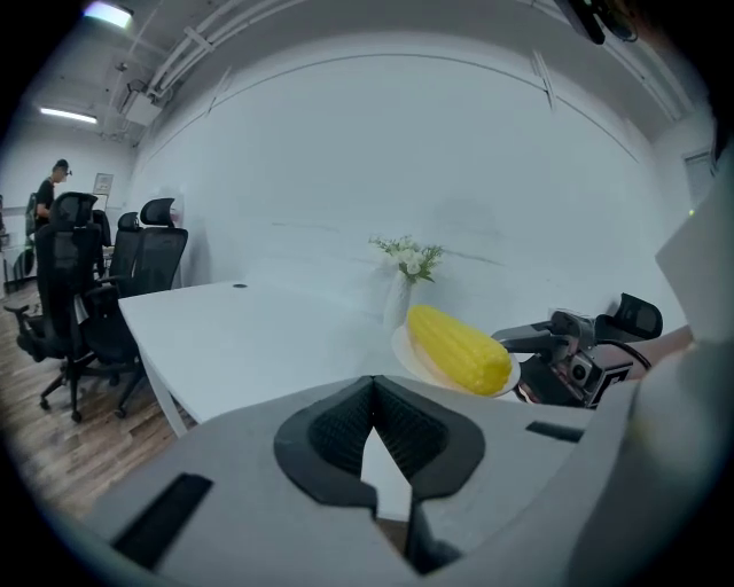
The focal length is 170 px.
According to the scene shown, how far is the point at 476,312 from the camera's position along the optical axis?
631 mm

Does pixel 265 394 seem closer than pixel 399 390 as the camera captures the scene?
No

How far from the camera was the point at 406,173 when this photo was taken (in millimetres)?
602

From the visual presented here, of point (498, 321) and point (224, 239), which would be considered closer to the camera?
point (498, 321)

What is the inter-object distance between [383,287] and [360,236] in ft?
0.739

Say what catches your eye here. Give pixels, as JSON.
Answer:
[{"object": "plate", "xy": [414, 355]}, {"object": "corn", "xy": [459, 349]}]

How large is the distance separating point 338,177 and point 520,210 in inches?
30.20

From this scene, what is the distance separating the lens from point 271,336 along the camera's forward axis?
15.54 inches

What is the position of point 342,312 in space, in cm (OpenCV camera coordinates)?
(-10.6, 8.0, 68.1)

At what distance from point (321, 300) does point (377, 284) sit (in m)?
0.263

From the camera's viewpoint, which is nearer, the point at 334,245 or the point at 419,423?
the point at 419,423

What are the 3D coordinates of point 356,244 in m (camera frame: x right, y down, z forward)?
(-0.052, -0.195, 0.689)

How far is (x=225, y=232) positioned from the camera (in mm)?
836

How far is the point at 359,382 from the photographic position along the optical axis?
0.316 ft

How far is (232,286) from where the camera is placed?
0.695 m

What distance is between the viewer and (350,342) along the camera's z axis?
0.462m

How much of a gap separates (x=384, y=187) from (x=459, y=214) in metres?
0.311

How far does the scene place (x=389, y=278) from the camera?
26.86 inches
